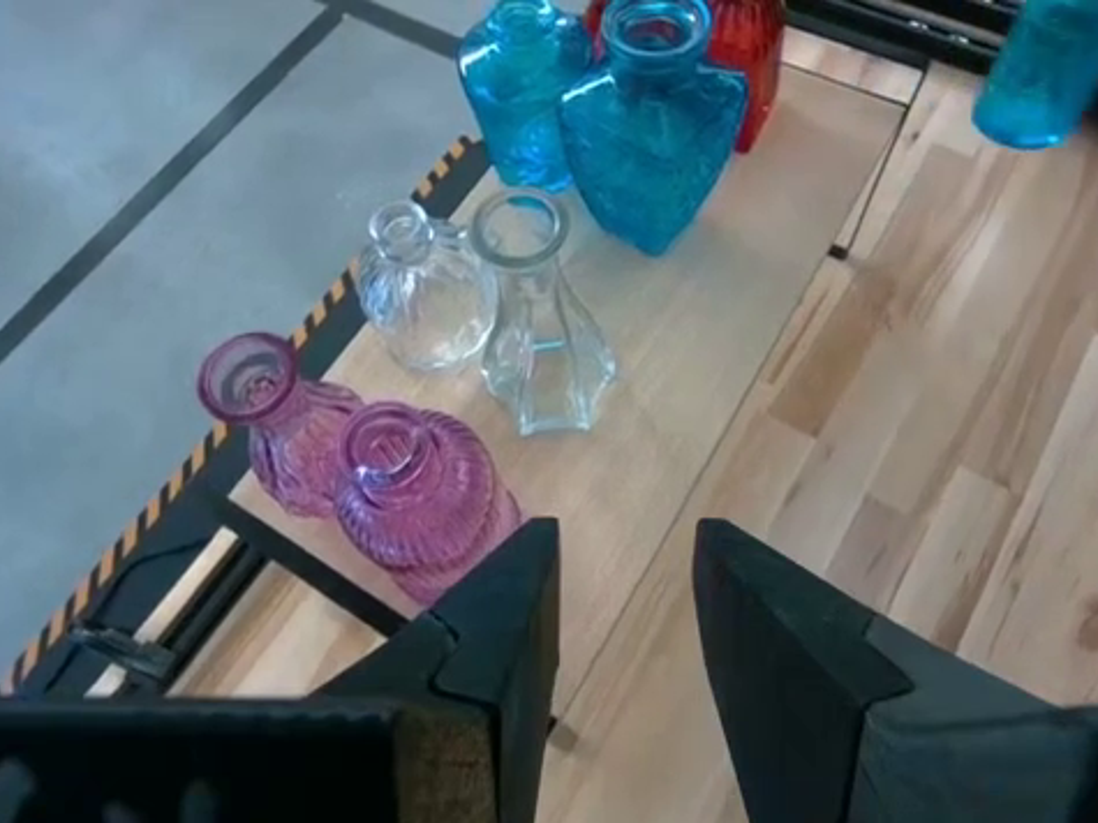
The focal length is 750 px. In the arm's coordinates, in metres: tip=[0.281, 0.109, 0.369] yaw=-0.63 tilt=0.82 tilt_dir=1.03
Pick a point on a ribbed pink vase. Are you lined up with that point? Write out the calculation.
Ribbed pink vase: pixel (428, 507)
Spot straight below the gripper: (647, 741)
Gap right in the image ≈ -0.071 m
Gap up in the image ≈ 0.057 m
Image right, in the arm's axes = (cos(yaw), sin(yaw)) = (cos(-0.63), sin(-0.63)) = (0.808, -0.589)
Image up, in the arm's axes = (-sin(yaw), cos(yaw)) = (0.589, 0.808)
Move = gap right × image right + gap up × image up = -0.071 × (0.808, -0.589) + 0.057 × (0.589, 0.808) = (-0.024, 0.088) m
New position = tip + move = (0.281, 0.109) + (-0.024, 0.088) = (0.257, 0.197) m
Distance to move = √((-0.024)² + 0.088²) = 0.091 m
Lined up (within 0.02 m)? 0.091 ≥ 0.02, so no
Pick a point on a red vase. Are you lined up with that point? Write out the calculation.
Red vase: pixel (745, 45)
Spot straight below the gripper: (647, 741)
Gap right in the image ≈ 0.065 m
Gap up in the image ≈ 0.311 m
Image right, in the arm's axes = (cos(yaw), sin(yaw)) = (cos(-0.63), sin(-0.63)) = (0.808, -0.589)
Image up, in the arm's axes = (-sin(yaw), cos(yaw)) = (0.589, 0.808)
Move = gap right × image right + gap up × image up = 0.065 × (0.808, -0.589) + 0.311 × (0.589, 0.808) = (0.236, 0.213) m
New position = tip + move = (0.281, 0.109) + (0.236, 0.213) = (0.517, 0.322) m
Distance to move = √(0.236² + 0.213²) = 0.318 m
Lined up (within 0.02 m)? 0.318 ≥ 0.02, so no
